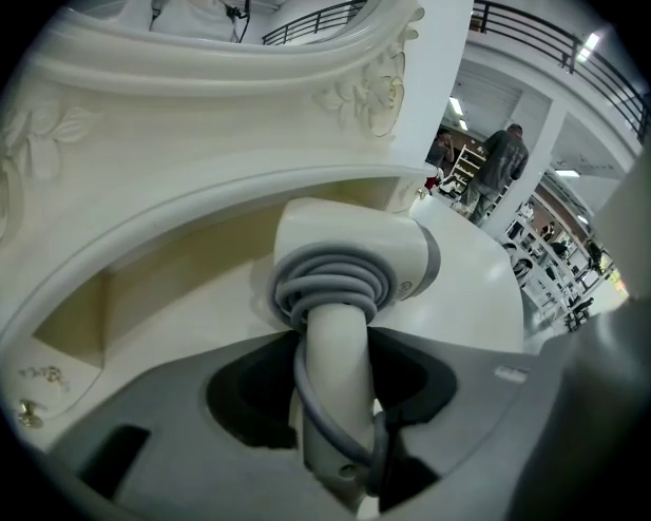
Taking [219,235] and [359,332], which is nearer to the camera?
[359,332]

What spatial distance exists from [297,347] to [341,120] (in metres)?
0.28

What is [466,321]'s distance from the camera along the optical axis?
14.7 centimetres

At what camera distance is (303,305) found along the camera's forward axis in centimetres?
9.0

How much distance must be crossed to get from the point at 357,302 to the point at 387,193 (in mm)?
212

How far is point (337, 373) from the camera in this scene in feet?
0.23

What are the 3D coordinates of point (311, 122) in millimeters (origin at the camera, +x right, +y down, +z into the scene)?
(-17, -177, 165)

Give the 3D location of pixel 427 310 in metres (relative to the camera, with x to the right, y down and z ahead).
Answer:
(0.107, 0.053, 0.147)

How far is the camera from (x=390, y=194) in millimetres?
233

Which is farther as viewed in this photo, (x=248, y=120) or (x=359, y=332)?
(x=248, y=120)

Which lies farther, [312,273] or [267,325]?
[267,325]

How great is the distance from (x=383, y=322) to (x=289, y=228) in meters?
0.11

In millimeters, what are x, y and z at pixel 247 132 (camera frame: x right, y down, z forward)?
(-77, -127, 122)

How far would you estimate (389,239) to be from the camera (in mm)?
98

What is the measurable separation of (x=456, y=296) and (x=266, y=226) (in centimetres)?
26.1

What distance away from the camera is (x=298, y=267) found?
0.09 m

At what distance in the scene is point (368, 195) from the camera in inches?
10.00

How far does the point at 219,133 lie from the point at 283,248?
130 millimetres

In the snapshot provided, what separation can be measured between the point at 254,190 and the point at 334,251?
0.06m

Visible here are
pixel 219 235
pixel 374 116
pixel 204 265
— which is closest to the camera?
pixel 204 265

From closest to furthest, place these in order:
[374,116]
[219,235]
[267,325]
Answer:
[267,325] → [219,235] → [374,116]

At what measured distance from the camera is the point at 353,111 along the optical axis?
7.55 inches

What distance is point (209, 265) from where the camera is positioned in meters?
0.14
